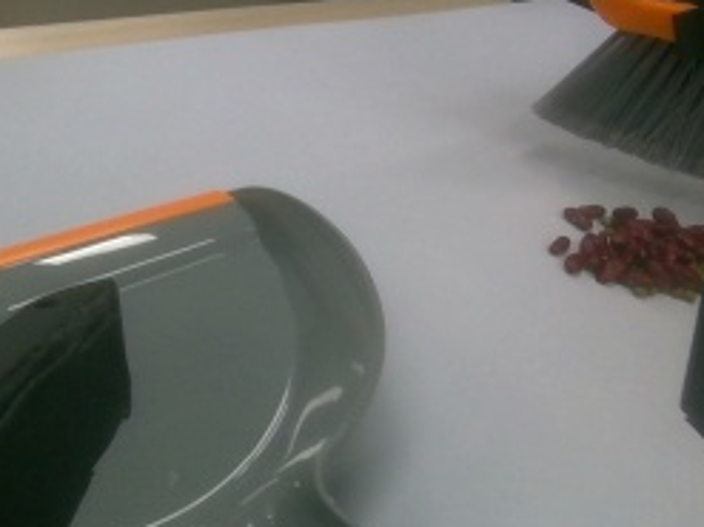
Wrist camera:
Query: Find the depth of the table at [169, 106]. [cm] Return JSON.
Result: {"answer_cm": 33.4}
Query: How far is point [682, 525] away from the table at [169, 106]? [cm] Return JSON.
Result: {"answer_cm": 29.7}
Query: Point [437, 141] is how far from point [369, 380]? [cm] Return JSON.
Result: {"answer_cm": 19.1}
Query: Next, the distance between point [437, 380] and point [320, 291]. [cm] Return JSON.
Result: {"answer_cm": 5.6}
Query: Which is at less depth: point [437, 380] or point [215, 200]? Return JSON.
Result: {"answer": "point [437, 380]"}
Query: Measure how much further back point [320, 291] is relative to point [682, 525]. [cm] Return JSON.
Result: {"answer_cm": 5.3}
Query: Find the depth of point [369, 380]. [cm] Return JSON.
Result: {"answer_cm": 20.5}
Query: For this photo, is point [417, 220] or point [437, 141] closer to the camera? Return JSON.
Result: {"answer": "point [417, 220]"}
